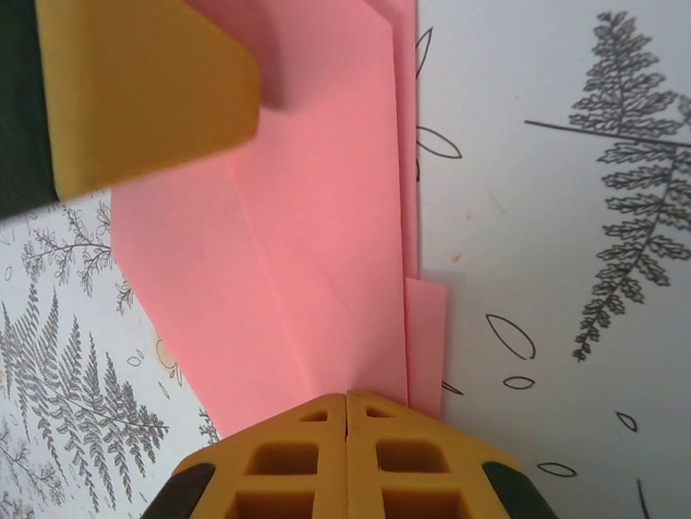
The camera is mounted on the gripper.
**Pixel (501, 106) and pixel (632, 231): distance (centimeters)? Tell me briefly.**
Just about 2.7 centimeters.

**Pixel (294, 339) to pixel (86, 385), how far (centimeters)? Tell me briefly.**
Looks like 12.7 centimeters.

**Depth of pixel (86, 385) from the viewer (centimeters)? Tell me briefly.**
About 17.5 centimeters from the camera.

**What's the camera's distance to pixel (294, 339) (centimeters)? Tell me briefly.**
Roughly 9.8 centimeters.

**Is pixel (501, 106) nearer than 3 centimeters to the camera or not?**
no

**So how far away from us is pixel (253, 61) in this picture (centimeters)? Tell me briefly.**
Maybe 8.0 centimeters.

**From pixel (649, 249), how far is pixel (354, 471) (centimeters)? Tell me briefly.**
Best guess: 5.2 centimeters.

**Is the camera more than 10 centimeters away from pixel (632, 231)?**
no

